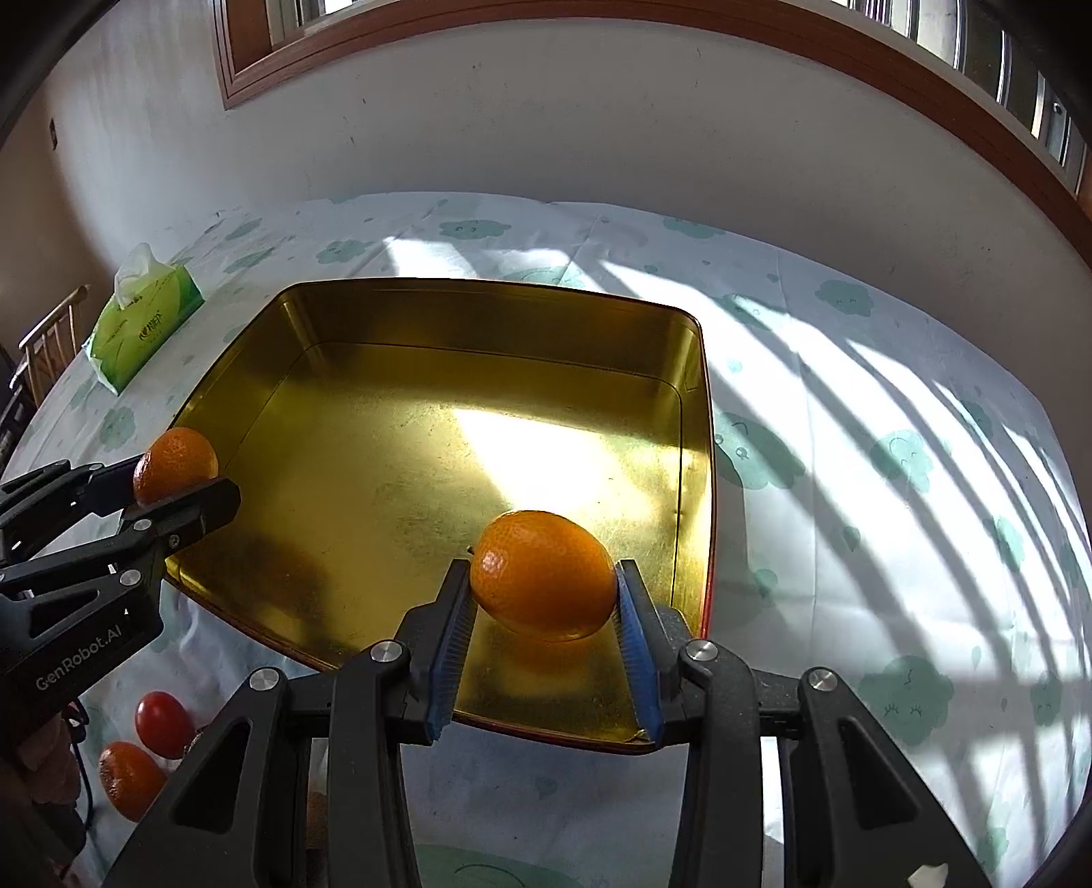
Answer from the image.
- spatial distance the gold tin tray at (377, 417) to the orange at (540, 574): 14.6 centimetres.
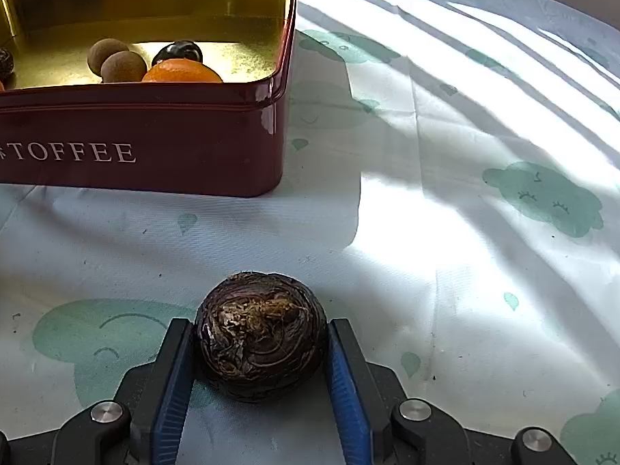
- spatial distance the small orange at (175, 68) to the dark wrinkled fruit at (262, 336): 12.3 centimetres.
